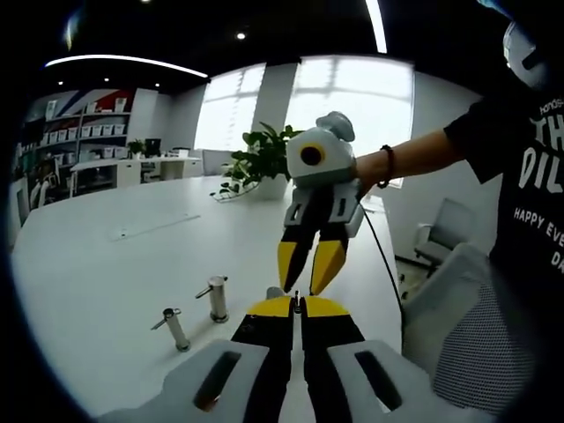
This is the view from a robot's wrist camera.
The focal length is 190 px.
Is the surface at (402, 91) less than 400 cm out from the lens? yep
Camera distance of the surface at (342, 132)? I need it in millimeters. 191 mm
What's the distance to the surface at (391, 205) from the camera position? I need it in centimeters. 224.8 cm
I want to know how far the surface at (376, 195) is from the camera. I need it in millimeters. 2319 mm
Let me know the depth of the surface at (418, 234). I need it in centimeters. 156.4 cm
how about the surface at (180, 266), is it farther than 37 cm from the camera nope
